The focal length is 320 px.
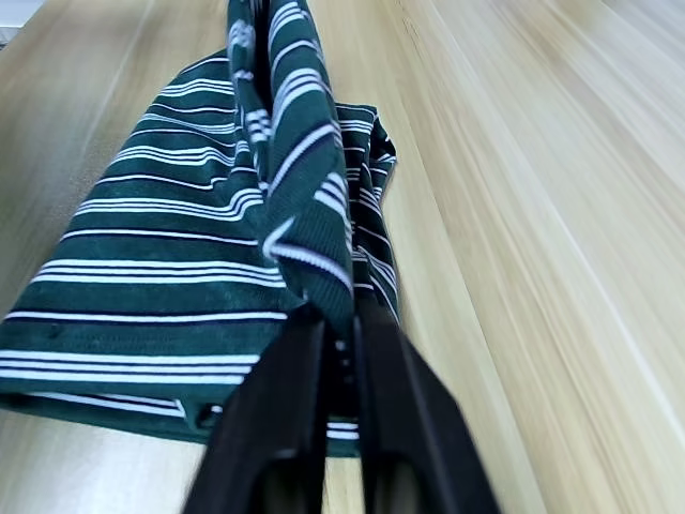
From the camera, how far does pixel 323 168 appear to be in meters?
0.091

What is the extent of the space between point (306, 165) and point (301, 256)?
31 mm

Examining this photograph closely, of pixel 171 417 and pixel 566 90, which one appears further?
pixel 566 90

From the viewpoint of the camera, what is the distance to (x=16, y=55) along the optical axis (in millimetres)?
271

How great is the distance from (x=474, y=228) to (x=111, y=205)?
212 mm

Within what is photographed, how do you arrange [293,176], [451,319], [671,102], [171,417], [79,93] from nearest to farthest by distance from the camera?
[293,176] < [171,417] < [451,319] < [79,93] < [671,102]

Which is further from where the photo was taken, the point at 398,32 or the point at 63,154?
the point at 398,32

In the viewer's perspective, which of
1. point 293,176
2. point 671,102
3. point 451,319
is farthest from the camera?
point 671,102

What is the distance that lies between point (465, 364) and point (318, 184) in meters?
0.125

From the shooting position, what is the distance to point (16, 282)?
156 millimetres

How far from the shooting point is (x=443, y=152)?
0.251 meters

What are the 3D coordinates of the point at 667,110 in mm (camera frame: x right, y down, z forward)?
(333, -169, 324)

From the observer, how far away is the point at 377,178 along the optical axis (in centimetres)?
22.3

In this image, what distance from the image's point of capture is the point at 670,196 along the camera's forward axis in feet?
0.827

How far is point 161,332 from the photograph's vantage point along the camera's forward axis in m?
0.136

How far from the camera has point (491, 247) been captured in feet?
0.681

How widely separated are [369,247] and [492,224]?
95mm

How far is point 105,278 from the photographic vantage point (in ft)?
0.474

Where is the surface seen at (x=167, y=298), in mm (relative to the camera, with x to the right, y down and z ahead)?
(-77, 10, 145)

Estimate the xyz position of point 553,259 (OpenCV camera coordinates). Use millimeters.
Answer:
(135, -10, 207)

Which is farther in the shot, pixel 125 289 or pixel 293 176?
pixel 125 289

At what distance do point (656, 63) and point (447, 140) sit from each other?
36.2 cm

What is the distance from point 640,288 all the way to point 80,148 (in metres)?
0.374
